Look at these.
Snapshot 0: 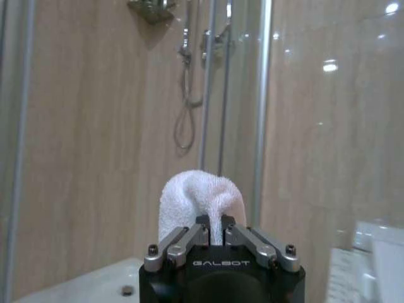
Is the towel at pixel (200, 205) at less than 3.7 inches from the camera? no
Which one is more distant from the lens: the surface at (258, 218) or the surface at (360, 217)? surface at (258, 218)
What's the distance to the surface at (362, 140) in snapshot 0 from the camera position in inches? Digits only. 30.5
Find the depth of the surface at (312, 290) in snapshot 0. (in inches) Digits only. 33.4
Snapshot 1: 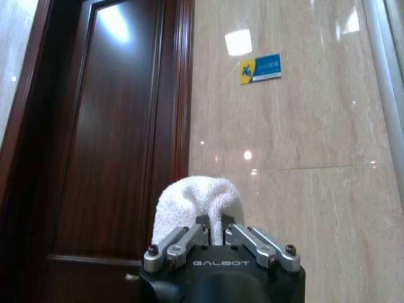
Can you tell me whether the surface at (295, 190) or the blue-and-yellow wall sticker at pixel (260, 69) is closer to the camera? surface at (295, 190)
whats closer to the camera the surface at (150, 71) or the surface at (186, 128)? surface at (186, 128)
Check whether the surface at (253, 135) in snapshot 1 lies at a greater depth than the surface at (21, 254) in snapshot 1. no
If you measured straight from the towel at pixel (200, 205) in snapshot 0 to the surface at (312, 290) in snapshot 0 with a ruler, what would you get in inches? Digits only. 34.4
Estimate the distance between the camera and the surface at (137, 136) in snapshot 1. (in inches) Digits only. 32.2
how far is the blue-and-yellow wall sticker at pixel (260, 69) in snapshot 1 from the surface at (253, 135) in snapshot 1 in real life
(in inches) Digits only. 6.4
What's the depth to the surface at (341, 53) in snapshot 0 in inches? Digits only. 32.4
